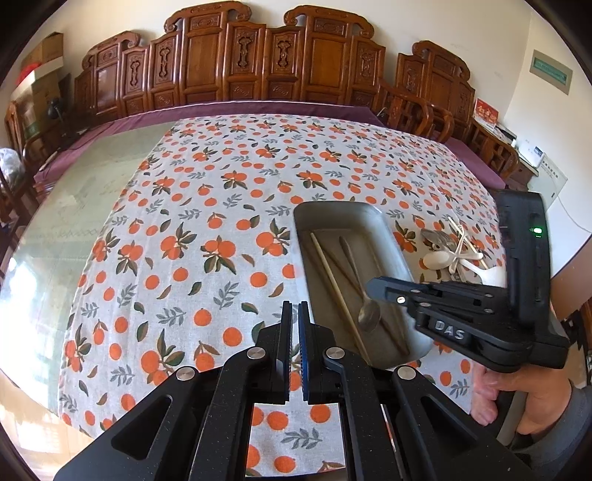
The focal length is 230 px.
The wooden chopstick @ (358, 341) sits 233 millimeters from the camera.
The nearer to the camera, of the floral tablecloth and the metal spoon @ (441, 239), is the floral tablecloth.
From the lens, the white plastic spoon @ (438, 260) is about 302 millimeters away.
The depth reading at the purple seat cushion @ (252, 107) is 951 millimeters.
